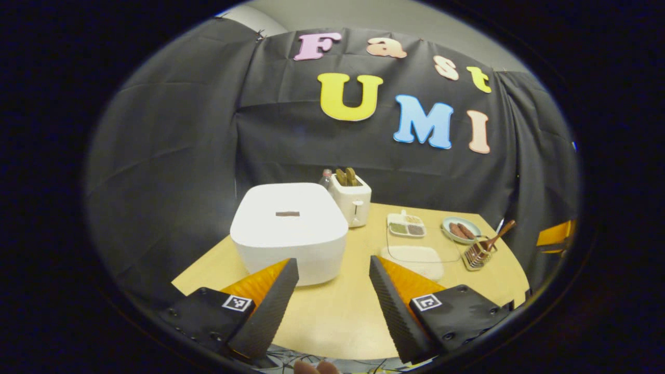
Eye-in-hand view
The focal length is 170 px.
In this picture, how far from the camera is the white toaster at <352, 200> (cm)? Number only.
59.3
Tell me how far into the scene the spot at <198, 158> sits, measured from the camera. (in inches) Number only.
25.5
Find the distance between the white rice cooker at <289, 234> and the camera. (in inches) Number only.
11.9
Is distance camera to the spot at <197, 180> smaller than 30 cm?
no
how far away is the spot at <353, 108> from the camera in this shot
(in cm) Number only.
77.8
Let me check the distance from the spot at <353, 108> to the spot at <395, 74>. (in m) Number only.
0.366
